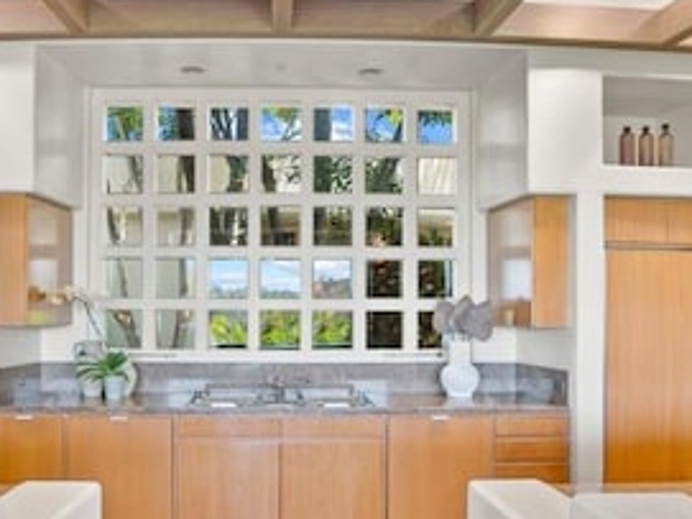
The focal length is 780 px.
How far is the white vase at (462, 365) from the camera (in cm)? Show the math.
Endpoints: (459, 337), (459, 401)
Actual size ≈ 38.3 cm
Size in the image = 401 - 337 = 64 px
Distance from the camera = focal length · actual size / size in the image = 780 · 38.3 / 64 = 466.8 cm
